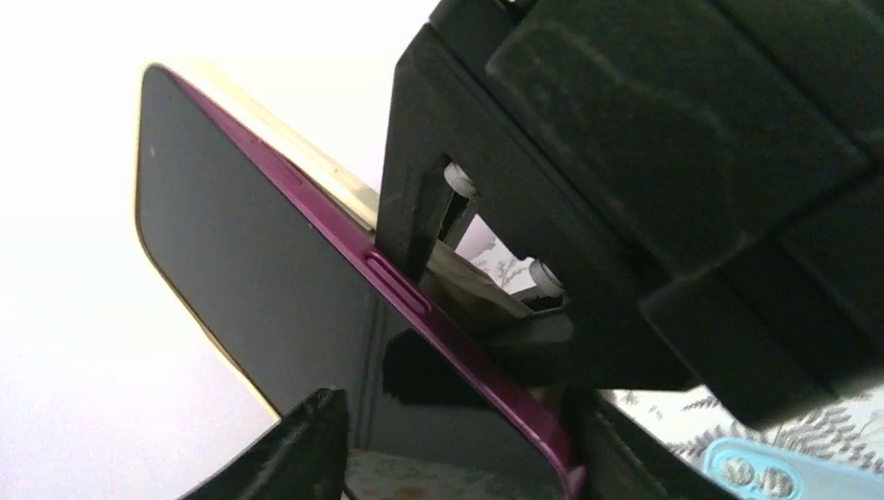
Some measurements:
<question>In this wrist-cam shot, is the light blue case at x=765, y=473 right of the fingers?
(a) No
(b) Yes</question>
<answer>(b)</answer>
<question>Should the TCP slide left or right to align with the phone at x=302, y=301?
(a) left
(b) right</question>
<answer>(a)</answer>
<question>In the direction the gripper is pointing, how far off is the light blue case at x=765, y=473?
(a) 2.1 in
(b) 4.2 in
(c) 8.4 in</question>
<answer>(b)</answer>
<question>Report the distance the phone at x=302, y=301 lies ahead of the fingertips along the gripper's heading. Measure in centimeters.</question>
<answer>1.6 cm.</answer>
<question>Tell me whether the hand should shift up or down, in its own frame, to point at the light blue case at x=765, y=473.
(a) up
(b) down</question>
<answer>(b)</answer>
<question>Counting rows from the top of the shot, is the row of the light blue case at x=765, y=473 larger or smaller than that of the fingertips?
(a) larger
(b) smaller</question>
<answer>(a)</answer>
